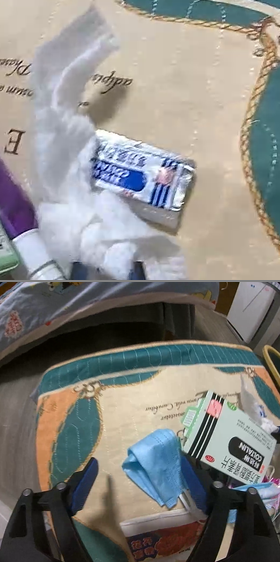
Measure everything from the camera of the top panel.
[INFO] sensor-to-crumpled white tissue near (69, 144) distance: 13 centimeters
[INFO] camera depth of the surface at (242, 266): 13 centimeters
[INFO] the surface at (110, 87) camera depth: 16 centimeters
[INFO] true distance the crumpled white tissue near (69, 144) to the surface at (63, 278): 5 centimeters
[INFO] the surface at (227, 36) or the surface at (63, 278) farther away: the surface at (227, 36)
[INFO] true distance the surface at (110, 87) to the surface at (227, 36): 7 centimeters
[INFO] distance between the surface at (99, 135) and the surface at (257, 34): 10 centimeters
